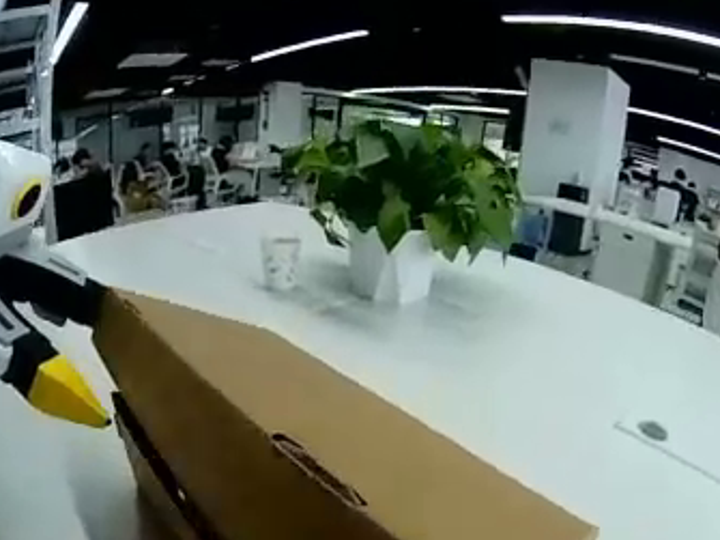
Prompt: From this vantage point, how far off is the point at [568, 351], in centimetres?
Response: 61.2 centimetres.

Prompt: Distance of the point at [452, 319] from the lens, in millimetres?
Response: 696 millimetres.

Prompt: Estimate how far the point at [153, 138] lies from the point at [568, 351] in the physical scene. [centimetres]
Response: 673.1 centimetres.

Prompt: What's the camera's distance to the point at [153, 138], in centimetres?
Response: 606.2 centimetres.

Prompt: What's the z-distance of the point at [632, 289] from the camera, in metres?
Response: 2.720 metres.

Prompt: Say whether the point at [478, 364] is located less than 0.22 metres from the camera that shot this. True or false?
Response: False.

